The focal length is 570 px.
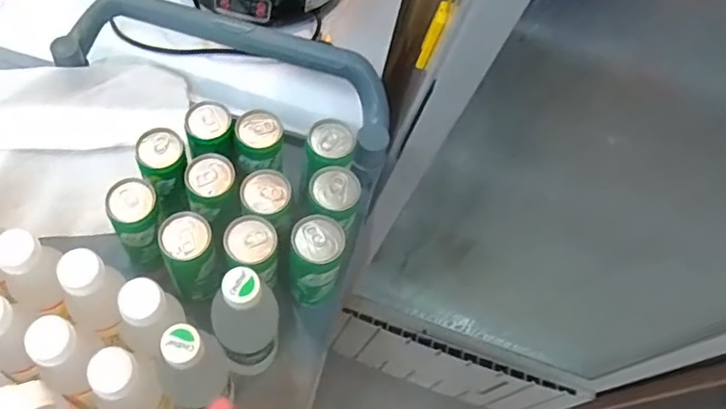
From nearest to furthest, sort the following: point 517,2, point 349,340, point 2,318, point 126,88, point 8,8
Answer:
point 2,318, point 517,2, point 126,88, point 8,8, point 349,340

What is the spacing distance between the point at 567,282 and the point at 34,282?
2.947ft

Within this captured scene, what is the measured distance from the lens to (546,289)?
1145mm

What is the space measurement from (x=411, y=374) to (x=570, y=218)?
61.0 centimetres

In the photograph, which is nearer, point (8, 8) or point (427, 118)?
point (427, 118)

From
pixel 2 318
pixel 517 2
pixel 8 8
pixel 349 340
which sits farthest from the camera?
pixel 349 340

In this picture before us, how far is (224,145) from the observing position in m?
0.658

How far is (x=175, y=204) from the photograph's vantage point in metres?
0.659

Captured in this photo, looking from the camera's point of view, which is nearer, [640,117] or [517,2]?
[517,2]

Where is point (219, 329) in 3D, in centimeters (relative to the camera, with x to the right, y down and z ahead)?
(-14.0, 12.1, 54.2)

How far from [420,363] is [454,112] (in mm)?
857

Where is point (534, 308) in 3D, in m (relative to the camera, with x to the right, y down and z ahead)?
(0.310, 0.194, 1.182)

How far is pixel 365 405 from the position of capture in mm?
1468

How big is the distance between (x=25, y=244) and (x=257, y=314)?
0.748ft

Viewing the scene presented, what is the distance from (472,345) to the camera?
127.0cm

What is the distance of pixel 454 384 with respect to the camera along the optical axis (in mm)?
1421

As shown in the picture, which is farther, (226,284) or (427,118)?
(427,118)

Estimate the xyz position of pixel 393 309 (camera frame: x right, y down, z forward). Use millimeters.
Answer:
(56, 226, 1283)

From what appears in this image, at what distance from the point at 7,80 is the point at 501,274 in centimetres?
92.1

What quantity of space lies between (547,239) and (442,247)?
0.655 feet

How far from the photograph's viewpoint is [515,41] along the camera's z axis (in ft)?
1.982

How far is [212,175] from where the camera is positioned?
0.605m

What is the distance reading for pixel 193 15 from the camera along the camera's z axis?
28.67 inches
